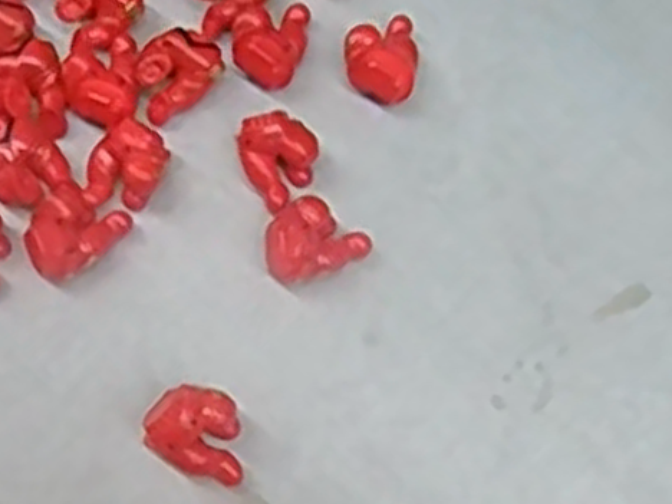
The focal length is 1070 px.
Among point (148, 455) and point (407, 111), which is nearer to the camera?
point (148, 455)

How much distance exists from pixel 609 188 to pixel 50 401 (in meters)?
0.143

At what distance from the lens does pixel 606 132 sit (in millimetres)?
271

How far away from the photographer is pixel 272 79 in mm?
267

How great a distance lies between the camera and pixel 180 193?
26.3 centimetres

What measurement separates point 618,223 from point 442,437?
69 mm

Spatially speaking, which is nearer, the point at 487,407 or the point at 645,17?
the point at 487,407

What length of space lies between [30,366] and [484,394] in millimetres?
105

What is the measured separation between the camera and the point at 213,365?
0.247m

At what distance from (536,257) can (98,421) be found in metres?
0.110

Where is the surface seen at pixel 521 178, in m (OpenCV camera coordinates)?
(0.046, -0.018, 0.267)

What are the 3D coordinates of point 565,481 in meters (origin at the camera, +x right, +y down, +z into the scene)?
(0.052, 0.052, 0.243)

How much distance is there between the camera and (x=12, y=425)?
0.781ft

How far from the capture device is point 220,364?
248mm

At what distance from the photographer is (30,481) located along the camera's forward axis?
0.234 m

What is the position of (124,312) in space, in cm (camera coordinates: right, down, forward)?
(-5.0, 1.4, 25.1)

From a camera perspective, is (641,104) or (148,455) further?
(641,104)

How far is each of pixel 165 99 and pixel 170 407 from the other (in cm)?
7.9

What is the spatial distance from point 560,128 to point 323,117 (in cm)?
6.0

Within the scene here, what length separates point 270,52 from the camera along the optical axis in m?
0.265

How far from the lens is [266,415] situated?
0.244 m
